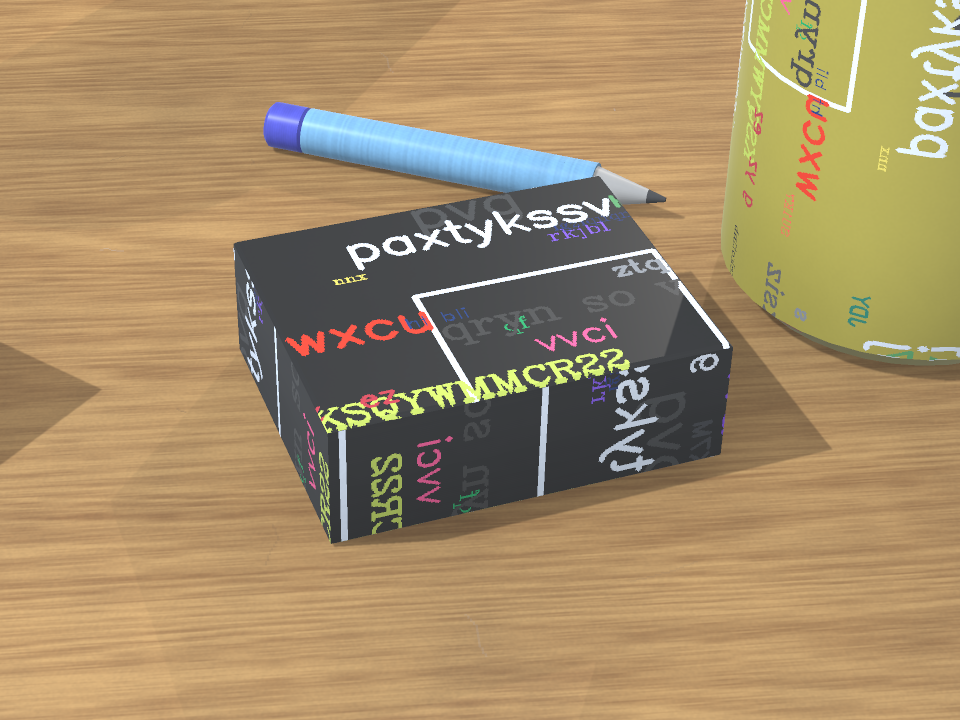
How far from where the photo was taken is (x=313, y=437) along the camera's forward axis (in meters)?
0.407

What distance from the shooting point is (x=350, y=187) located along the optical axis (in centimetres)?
51.8

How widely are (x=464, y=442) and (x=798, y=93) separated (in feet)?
0.339

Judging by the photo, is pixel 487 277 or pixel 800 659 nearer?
pixel 800 659

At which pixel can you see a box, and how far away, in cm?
(476, 355), 41.4 cm

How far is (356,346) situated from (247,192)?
112mm

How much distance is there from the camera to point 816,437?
1.452 ft

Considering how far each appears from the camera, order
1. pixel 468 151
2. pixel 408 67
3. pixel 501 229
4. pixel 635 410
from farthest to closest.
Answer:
pixel 408 67
pixel 468 151
pixel 501 229
pixel 635 410

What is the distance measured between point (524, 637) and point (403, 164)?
0.163m

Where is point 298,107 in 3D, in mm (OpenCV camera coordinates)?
(-46, -64, 526)

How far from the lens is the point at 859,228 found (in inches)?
17.33

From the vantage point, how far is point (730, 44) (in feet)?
1.909

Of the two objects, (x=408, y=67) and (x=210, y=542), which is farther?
(x=408, y=67)

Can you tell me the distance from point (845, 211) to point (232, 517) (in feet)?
0.470

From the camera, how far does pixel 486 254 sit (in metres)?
0.443

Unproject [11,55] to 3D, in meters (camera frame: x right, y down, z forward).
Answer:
(-0.128, -0.083, 0.568)

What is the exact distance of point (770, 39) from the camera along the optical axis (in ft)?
1.436

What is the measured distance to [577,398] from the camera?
0.412m
